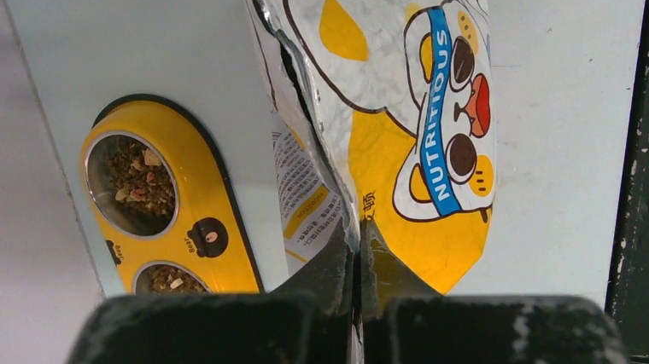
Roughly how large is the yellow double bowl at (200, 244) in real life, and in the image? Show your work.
Physical span ≈ 23.5 cm
Opposite edges: (126, 97), (188, 272)
Span in pixels = √((188 − 126)² + (272 − 97)²) = 186 px
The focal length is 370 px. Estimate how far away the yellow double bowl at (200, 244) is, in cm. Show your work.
Distance from the camera = focal length × physical span ÷ span in pixels = 370 × 23.5 ÷ 186 = 46.7 cm
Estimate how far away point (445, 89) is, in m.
0.174
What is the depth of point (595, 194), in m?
0.355
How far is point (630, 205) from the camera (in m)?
0.348
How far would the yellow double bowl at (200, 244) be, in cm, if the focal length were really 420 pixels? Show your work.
Distance from the camera = focal length × physical span ÷ span in pixels = 420 × 23.5 ÷ 186 = 53.1 cm
